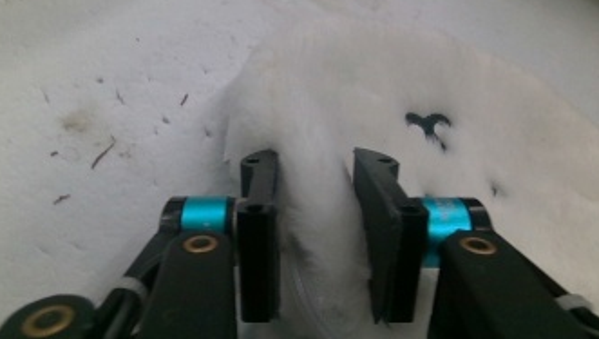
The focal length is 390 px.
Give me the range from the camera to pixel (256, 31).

6.5 inches

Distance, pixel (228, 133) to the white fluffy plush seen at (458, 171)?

3.6 inches

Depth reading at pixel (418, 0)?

8.9 inches

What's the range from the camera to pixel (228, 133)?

4.7 inches

